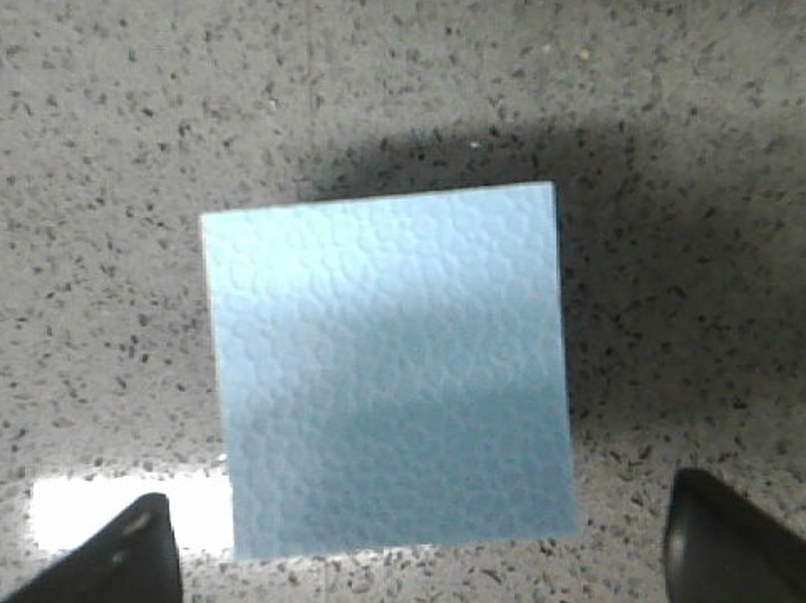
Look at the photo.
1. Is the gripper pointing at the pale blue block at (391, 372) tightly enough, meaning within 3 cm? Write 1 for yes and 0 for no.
1
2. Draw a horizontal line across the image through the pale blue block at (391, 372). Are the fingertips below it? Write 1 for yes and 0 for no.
1
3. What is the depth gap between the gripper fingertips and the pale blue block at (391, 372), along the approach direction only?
3.2 cm
